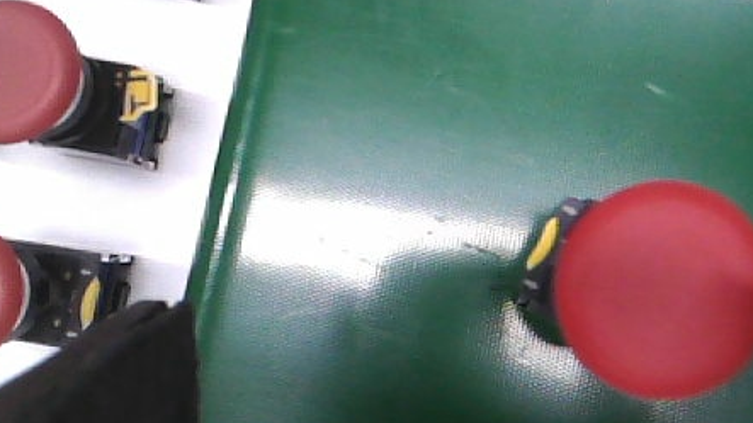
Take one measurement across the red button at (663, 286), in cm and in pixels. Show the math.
True size ≈ 3.8 cm
Opposite edges: (629, 189), (701, 391)
Apparent size = √((701 - 629)² + (391 - 189)²) = 214 px
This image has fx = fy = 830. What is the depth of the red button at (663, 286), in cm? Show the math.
Depth = focal length · true size / apparent size = 830 · 3.8 / 214 = 14.7 cm
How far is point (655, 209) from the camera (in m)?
0.154
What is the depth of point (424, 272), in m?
0.216
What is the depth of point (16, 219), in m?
0.283
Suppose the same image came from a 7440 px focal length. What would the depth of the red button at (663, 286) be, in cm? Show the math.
Depth = focal length · true size / apparent size = 7440 · 3.8 / 214 = 132.1 cm
